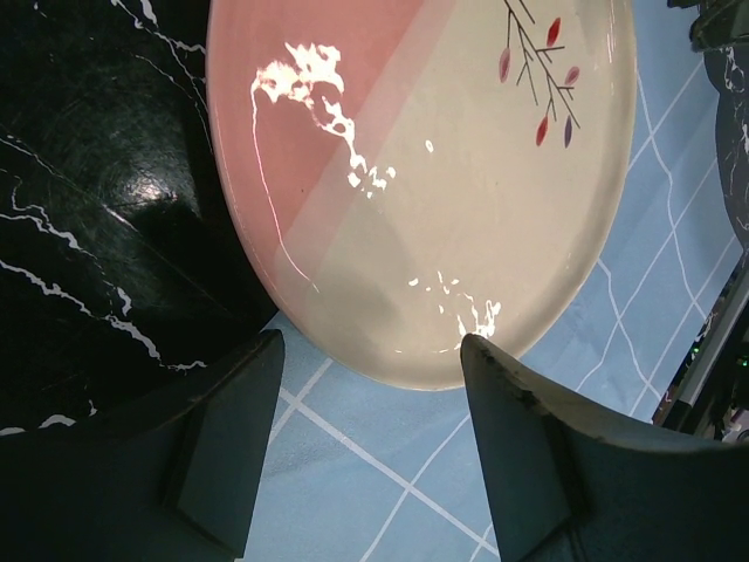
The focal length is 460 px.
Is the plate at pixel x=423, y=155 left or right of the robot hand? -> right
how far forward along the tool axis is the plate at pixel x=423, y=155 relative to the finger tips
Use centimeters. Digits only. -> 5.9
